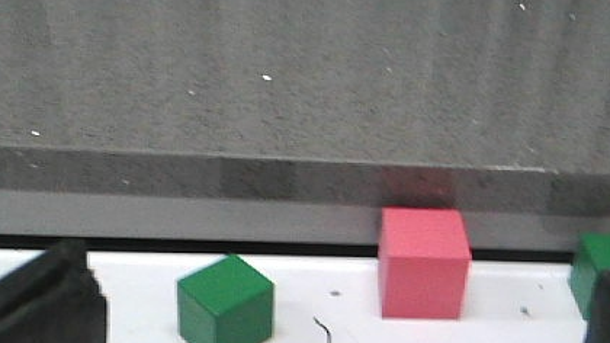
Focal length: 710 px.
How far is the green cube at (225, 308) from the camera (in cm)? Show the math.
Physical size ≈ 7.4 cm
Edges: (181, 335), (270, 281)
Apparent size = sqrt((270 - 181)^2 + (335 - 281)^2) = 104 px
Distance = focal length * physical size / apparent size = 710 * 7.4 / 104 = 50.5 cm
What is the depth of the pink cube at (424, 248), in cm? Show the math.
Physical size ≈ 7.9 cm
Edges: (424, 210), (424, 317)
Apparent size = 317 - 210 = 107 px
Distance = focal length * physical size / apparent size = 710 * 7.9 / 107 = 52.4 cm
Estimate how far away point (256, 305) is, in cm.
47.3
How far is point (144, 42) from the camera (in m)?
0.721
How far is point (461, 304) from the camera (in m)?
0.523
